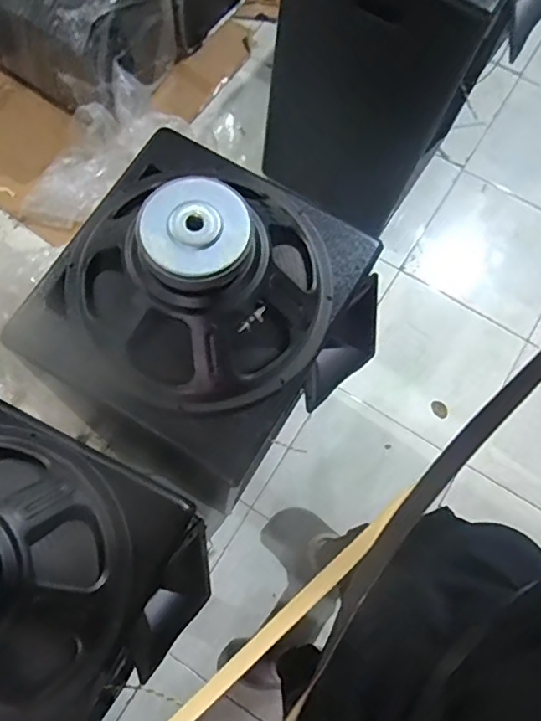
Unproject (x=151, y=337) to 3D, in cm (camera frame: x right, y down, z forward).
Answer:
(-15.3, -2.8, 68.4)

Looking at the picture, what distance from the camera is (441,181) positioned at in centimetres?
165.9

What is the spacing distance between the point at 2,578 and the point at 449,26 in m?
1.118

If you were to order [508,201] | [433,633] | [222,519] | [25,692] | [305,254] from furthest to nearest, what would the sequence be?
1. [508,201]
2. [222,519]
3. [305,254]
4. [25,692]
5. [433,633]

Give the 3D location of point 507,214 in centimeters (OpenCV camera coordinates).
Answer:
(66.6, -40.5, 167.0)

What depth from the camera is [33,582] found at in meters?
0.552

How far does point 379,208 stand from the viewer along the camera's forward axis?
5.048 ft

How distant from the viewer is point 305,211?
0.825 metres

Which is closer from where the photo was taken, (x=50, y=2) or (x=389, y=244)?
(x=50, y=2)

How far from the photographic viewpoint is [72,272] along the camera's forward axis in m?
0.753

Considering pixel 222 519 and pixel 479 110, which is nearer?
pixel 222 519

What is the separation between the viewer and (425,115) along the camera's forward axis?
4.123 feet

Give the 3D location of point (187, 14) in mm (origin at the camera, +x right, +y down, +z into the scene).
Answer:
(-242, -964, 1602)

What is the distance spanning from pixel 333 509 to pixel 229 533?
26.3 centimetres

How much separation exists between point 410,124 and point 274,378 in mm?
830

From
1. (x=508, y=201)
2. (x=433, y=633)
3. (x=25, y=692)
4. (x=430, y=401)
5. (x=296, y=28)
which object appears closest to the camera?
(x=433, y=633)

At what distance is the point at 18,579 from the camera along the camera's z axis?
21.41 inches

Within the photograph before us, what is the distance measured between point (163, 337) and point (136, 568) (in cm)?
29.0

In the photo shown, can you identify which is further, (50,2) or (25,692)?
(50,2)

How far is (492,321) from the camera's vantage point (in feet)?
5.129

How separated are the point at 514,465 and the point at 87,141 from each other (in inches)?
56.99

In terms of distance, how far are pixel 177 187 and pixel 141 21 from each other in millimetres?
1104

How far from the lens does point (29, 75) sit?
159.0cm
